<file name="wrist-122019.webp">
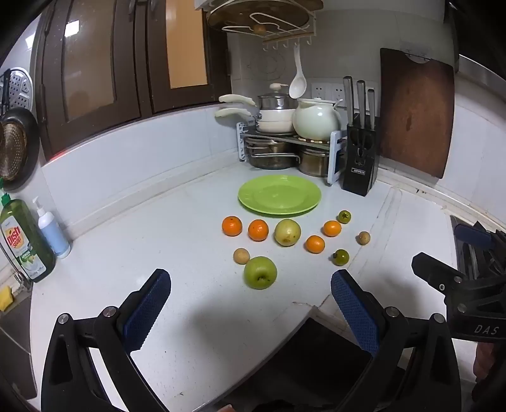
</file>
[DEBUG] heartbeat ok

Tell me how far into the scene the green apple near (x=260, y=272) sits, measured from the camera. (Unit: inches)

About 10.6 inches from the camera.

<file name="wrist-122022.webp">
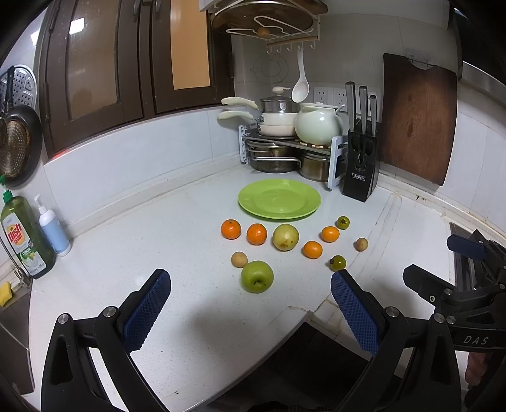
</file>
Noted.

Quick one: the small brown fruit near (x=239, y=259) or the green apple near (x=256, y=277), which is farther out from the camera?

I'd go with the small brown fruit.

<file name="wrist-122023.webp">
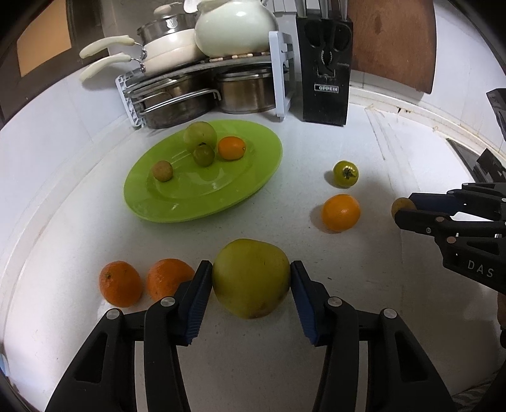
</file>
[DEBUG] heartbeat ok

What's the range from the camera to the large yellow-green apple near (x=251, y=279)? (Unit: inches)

Depth: 3.8 inches.

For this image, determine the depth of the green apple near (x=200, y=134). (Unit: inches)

Estimated at 9.6 inches.

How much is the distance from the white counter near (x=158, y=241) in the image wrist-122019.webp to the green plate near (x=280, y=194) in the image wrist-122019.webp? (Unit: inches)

About 13.3 inches.

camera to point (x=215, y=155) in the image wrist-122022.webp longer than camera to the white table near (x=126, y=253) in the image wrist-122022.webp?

yes

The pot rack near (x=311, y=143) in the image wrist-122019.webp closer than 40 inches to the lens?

yes

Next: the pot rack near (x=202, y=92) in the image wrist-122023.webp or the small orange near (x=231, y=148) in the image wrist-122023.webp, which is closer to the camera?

Looks like the small orange.

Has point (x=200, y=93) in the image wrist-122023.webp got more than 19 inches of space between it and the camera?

no

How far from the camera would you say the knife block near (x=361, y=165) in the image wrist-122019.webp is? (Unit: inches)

Maybe 18.9 inches.

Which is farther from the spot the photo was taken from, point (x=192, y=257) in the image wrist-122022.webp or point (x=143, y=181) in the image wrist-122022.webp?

Point (x=143, y=181) in the image wrist-122022.webp, it's more distant.

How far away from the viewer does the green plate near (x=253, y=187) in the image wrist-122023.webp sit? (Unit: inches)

The camera is 7.5 inches from the green plate near (x=253, y=187) in the image wrist-122023.webp.

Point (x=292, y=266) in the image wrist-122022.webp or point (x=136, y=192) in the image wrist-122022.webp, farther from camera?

Point (x=136, y=192) in the image wrist-122022.webp is further.

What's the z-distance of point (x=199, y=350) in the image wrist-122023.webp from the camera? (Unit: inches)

That's 4.5 inches.

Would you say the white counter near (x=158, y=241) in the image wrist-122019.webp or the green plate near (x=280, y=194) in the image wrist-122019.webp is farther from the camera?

Probably the green plate.

